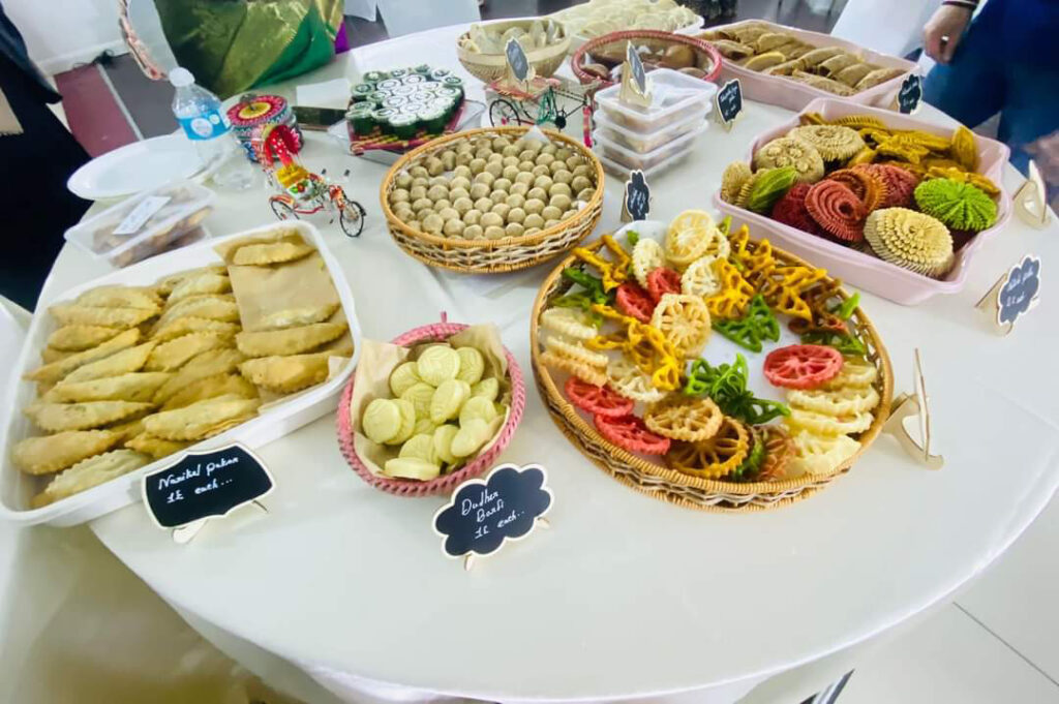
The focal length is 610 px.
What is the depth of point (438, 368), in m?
0.756
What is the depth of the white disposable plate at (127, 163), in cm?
124.3
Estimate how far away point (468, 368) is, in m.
0.765
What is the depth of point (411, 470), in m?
0.648
